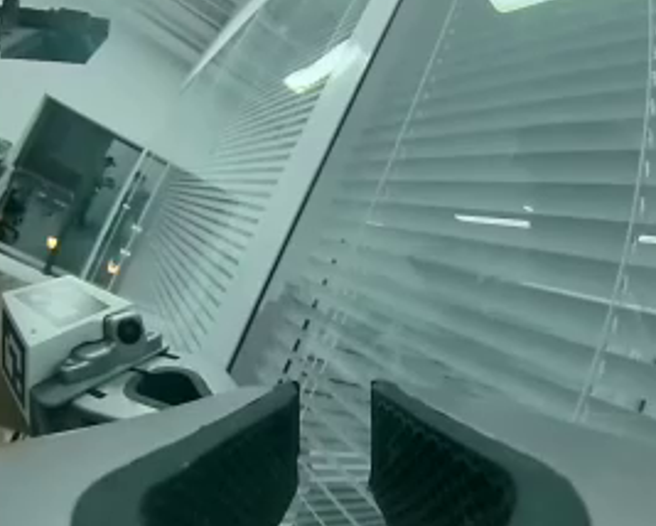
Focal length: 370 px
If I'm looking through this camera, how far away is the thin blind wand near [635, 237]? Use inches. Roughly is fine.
Looks like 6 inches.
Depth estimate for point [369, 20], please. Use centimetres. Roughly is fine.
Depth: 47 centimetres.
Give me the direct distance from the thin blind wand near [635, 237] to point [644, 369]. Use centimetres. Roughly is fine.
About 7 centimetres apart.
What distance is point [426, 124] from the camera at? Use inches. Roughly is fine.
About 13 inches from the camera.
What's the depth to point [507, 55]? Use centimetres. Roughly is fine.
That's 27 centimetres.
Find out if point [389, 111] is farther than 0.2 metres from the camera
yes
